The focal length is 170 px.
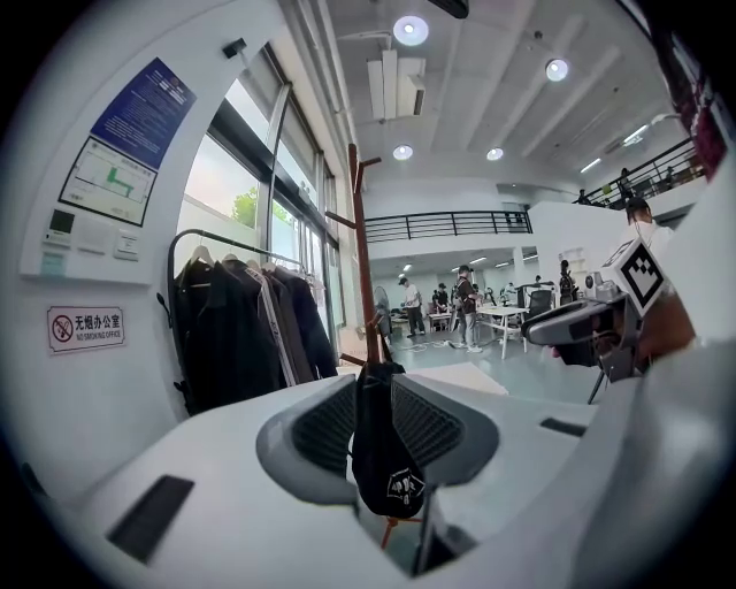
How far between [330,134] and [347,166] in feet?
4.339

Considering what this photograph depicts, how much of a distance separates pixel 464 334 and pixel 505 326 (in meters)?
0.968

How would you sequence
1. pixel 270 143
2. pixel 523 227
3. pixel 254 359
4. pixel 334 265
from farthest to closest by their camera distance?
pixel 523 227 > pixel 334 265 > pixel 270 143 > pixel 254 359

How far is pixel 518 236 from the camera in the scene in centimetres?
444.1

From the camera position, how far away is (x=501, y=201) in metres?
4.452

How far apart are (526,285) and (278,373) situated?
19.612 feet

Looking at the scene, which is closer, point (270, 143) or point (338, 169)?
point (270, 143)

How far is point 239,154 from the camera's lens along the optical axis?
0.982 meters

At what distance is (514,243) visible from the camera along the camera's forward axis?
4.462 meters

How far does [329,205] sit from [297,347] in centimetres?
399.5

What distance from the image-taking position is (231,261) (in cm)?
62.1

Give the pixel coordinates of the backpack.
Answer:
(384,459)

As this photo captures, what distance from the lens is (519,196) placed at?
14.215 feet

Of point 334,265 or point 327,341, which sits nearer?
point 327,341

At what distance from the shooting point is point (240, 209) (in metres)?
1.154

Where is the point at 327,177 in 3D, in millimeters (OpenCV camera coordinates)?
(-1096, -2951, 3909)

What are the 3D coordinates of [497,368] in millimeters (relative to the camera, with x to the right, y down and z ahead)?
(1830, 1096, 2047)

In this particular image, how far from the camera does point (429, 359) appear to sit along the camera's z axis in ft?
9.509
